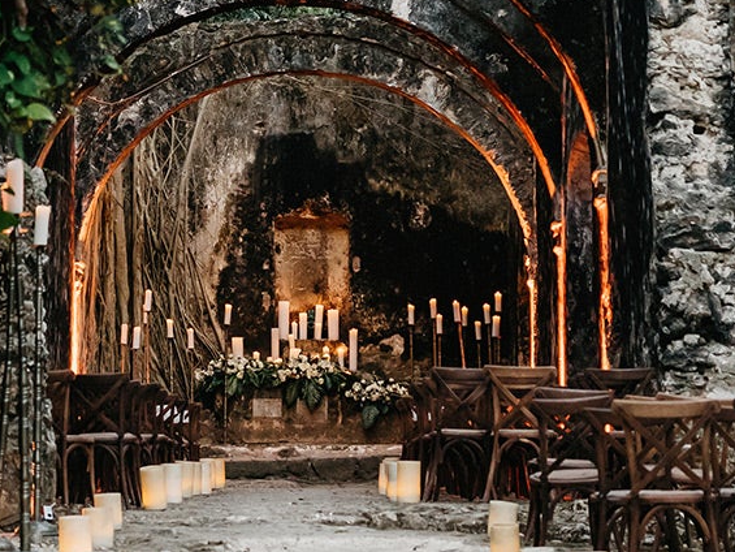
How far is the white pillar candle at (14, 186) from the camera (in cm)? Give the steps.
Edge pixels: (16, 158), (15, 214)
Real size ≈ 25.2 cm
Size in the image = sqrt((16 - 15)^2 + (214 - 158)^2) = 56 px
Focal length ≈ 1480 px
Distance = focal length * real size / size in the image = 1480 * 25.2 / 56 = 666.0 cm
